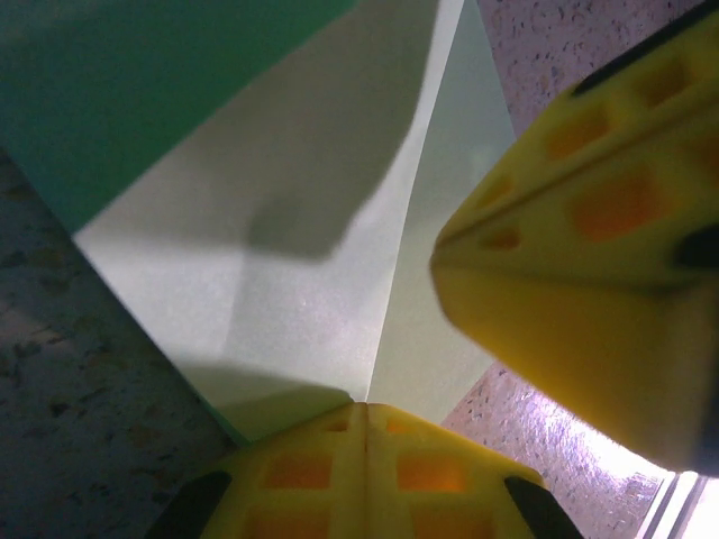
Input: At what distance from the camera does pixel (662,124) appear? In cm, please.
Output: 5.3 centimeters
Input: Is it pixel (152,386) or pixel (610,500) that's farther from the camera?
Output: pixel (610,500)
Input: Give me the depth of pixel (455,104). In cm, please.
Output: 10.1 centimeters
